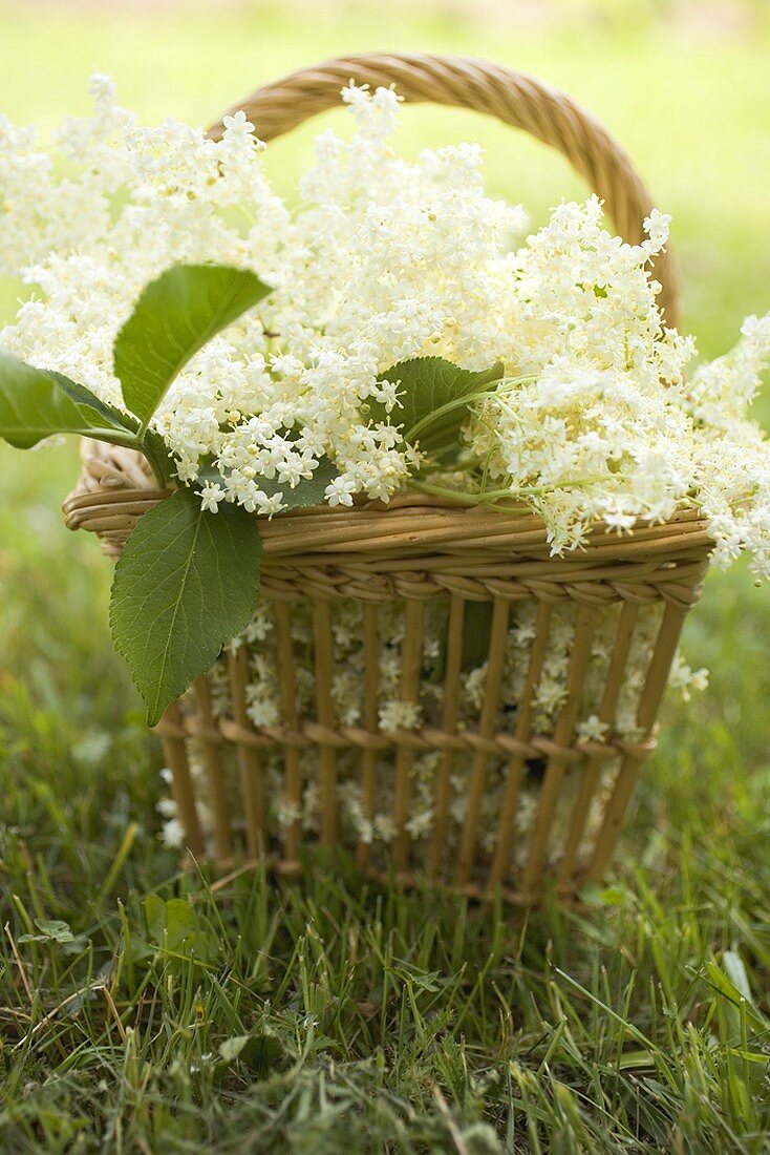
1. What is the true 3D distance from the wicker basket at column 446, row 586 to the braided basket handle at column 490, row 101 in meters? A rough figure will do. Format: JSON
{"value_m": 0.15}
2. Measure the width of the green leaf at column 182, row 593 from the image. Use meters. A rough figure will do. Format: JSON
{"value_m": 0.04}
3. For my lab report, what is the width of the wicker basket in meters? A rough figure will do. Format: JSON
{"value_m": 0.19}
